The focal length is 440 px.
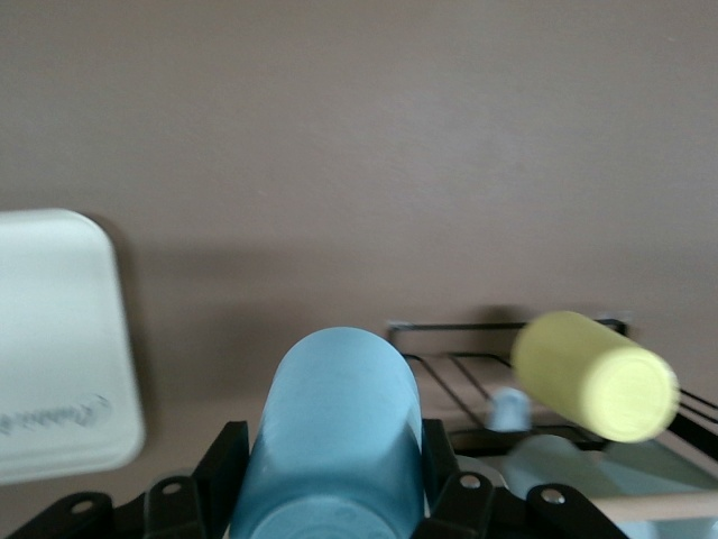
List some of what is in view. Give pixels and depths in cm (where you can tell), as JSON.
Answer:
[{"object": "light blue cup", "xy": [331, 439], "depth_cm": 12.5}, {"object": "rack wire", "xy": [448, 332]}, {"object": "tray", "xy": [57, 349], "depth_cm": 36.0}, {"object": "yellow cup", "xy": [594, 376], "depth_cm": 26.5}]

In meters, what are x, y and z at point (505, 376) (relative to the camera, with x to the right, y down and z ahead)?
(0.137, 0.098, 0.416)

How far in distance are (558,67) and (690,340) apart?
30.2cm

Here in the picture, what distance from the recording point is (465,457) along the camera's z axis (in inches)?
14.84

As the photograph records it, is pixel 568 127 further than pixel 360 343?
Yes

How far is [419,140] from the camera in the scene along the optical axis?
37.1 cm

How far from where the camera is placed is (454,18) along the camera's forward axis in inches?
14.06

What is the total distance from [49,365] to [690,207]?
59.5 centimetres

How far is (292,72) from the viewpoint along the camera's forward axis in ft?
1.145

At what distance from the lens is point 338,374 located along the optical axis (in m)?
0.159

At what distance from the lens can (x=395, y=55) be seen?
1.169ft

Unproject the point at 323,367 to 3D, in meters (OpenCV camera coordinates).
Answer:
(-0.015, 0.035, 0.165)

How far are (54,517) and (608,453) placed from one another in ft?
1.238

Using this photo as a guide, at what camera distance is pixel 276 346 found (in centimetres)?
38.5

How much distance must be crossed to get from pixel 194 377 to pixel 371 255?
7.45 inches

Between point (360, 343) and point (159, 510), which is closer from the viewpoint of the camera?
point (159, 510)

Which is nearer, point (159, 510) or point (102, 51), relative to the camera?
point (159, 510)

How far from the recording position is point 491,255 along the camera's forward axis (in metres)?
0.396
